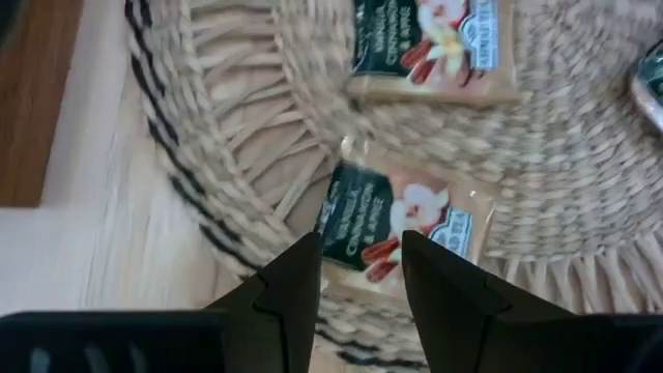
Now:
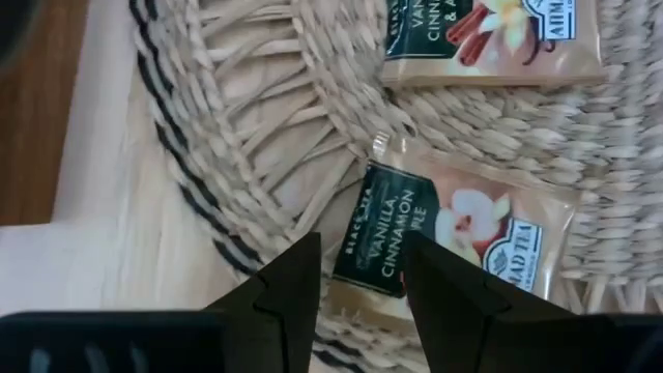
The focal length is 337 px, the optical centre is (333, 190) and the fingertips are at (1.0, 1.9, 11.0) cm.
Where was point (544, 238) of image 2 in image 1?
[474, 224]
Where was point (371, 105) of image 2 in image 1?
[339, 113]
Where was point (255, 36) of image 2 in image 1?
[241, 48]
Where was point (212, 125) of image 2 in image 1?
[201, 124]
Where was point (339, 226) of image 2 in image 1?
[311, 212]
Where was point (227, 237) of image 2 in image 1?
[212, 222]
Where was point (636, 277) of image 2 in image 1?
[540, 255]
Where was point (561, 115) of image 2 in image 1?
[488, 128]
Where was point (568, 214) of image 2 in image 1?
[491, 206]
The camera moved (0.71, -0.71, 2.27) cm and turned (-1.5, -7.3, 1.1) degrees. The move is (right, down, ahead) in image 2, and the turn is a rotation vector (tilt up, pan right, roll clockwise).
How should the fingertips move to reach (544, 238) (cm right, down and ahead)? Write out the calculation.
In image 1: (474, 224)
Lens distortion: small
With the camera's turn undone = (474, 224) rotated by (1.5, 7.3, -1.1) degrees = (528, 214)
Shift in y = 214 - 238 = -24 px
Pixels from centre = 214 - 190 = 24 px
Depth = (focal length · move down - pixels from centre · move ahead) / shift = (337 · (-0.71) - 24 · 2.27) / (-24) = (-239.27 - 54.48) / (-24) = -293.75 / (-24) = 12.2 cm
Right of the camera = (x - centre x) · depth / focal length = (544 - 333) · 12.2 / 337 = 7.6 cm
Down from the camera = (y - centre y) · depth / focal length = (238 - 190) · 12.2 / 337 = 1.7 cm
From the fingertips = (right, down, depth) - fingertips = (7.6, 1.7, 12.2) - (1.0, 1.9, 11.0) = (6.6, -0.2, 1.2) cm
Between the fingers? no
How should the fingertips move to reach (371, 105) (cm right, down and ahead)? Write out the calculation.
In image 1: (339, 113)
Lens distortion: small, but the point shifts too little to triangulate reliably
Depth ≈ 12.7 cm
Right of the camera = (x - centre x) · depth / focal length = (371 - 333) · 12.7 / 337 = 1.4 cm
Down from the camera = (y - centre y) · depth / focal length = (105 - 190) · 12.7 / 337 = -3.2 cm
From the fingertips = (right, down, depth) - fingertips = (1.4, -3.2, 12.7) - (1.0, 1.9, 11.0) = (0.4, -5.1, 1.7) cm
Between the fingers? no
